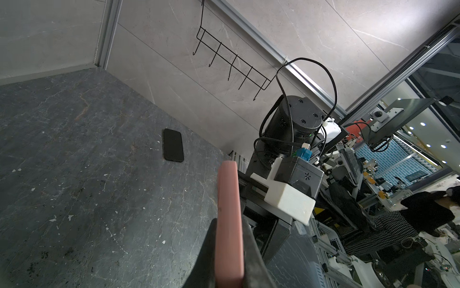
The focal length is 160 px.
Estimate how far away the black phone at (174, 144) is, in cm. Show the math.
Actual size ≈ 7.9 cm
Edge pixels: (162, 146), (182, 144)
Apparent size = √((182 - 162)² + (146 - 144)²) = 20 px
Depth = focal length × actual size / apparent size = 160 × 7.9 / 20 = 63.2 cm
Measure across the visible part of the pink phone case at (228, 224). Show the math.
Actual size ≈ 1.1 cm
Edge pixels: (217, 224), (241, 224)
Apparent size = 241 - 217 = 24 px
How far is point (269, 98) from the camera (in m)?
0.73
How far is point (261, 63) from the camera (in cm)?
66.5
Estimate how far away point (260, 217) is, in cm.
20.0
